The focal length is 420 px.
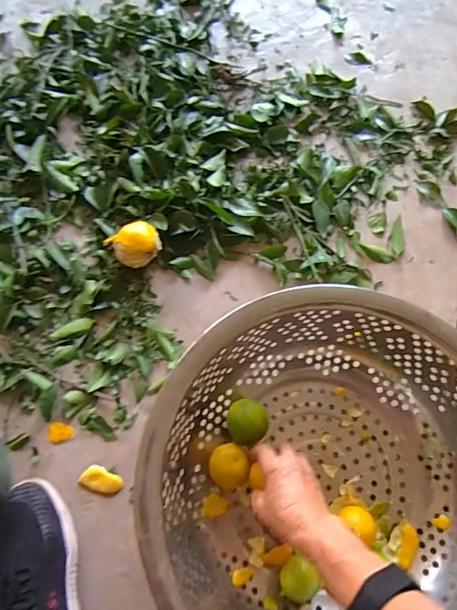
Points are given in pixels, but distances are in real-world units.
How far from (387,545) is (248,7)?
0.972 meters

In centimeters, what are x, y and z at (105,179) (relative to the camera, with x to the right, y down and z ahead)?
(-20.1, -20.5, 68.9)

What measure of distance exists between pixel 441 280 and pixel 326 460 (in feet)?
1.089

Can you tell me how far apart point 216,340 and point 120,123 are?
0.471 meters

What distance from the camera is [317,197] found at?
27.03 inches

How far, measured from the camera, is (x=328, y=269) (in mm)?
655

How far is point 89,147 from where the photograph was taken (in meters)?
0.721

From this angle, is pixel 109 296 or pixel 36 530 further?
pixel 109 296

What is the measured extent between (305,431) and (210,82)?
618 millimetres

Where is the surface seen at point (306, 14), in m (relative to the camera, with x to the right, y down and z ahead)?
(0.158, -0.589, 0.856)

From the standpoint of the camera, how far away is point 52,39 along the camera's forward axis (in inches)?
31.36

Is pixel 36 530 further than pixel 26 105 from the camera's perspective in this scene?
No

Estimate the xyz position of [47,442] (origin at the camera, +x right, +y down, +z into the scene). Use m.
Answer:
(-0.236, 0.180, 0.550)

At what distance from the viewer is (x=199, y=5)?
33.41 inches

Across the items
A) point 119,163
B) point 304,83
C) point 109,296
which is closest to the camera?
point 109,296

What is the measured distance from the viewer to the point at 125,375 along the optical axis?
23.16 inches

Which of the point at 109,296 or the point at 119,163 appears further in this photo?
the point at 119,163

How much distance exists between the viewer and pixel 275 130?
734 mm

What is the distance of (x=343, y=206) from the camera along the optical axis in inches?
27.18

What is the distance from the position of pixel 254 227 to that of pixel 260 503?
0.400 meters

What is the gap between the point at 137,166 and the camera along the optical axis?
679 millimetres

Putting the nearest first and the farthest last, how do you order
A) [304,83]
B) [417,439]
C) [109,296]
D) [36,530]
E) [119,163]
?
[36,530] < [417,439] < [109,296] < [119,163] < [304,83]

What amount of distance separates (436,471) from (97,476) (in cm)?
43.4
